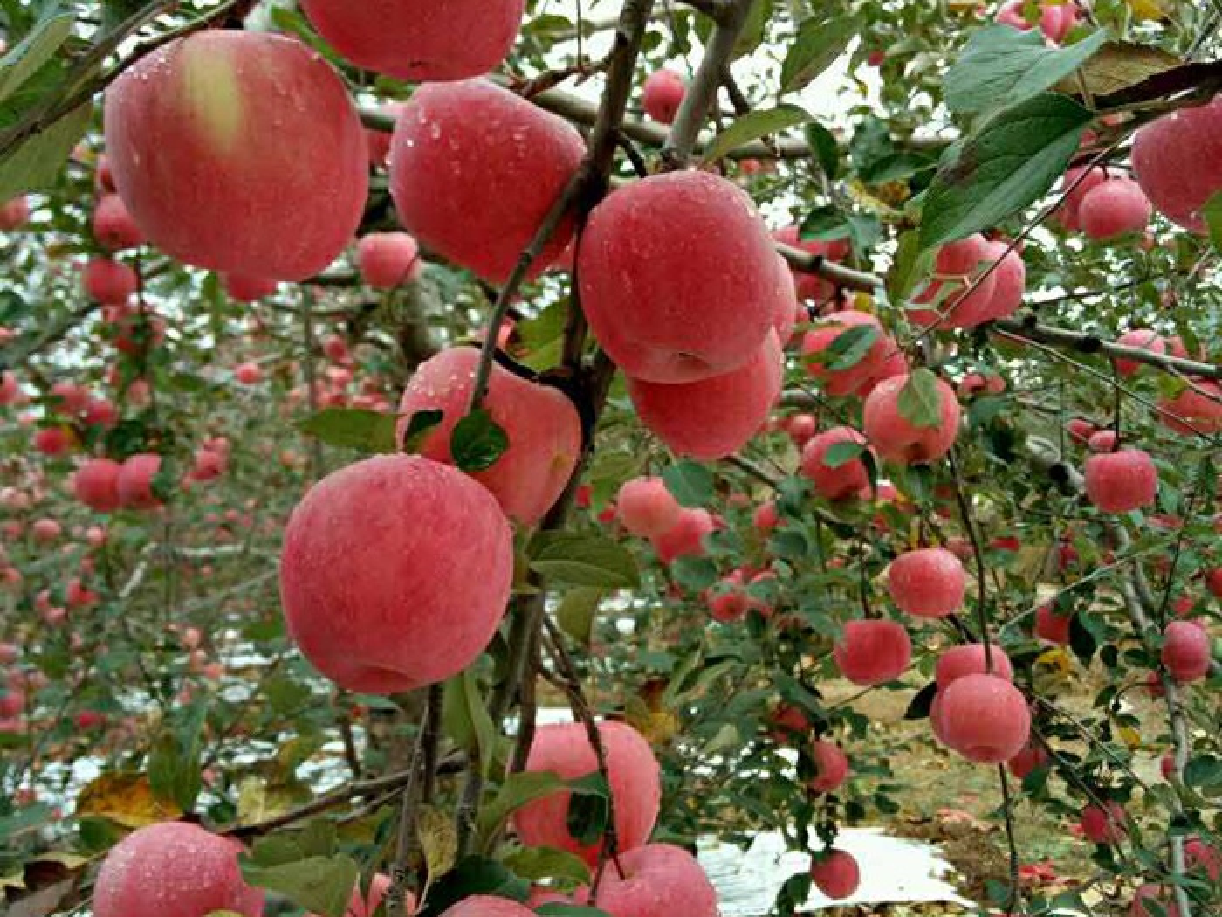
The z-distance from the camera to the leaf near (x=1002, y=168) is 57.6 cm.
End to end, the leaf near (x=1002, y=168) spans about 7.8 cm.
